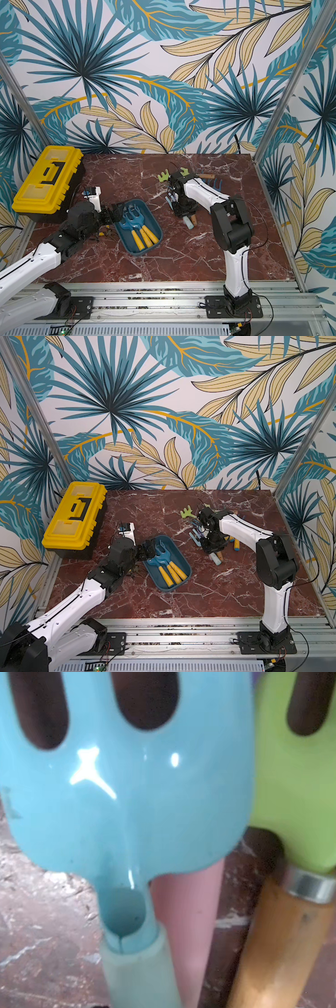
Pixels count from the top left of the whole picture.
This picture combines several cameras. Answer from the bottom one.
Question: I'm trying to figure out if the spot at column 295, row 960 or the spot at column 97, row 971 is closer to the camera. Which?
Answer: The spot at column 295, row 960

Question: I'm trying to figure out if the spot at column 327, row 919 or the spot at column 7, row 970 is closer to the camera. Which?
Answer: The spot at column 327, row 919

Question: How far does the spot at column 65, row 955 lie from the point of view of this shot? Answer in inches. No need to be exact.
Answer: 5 inches

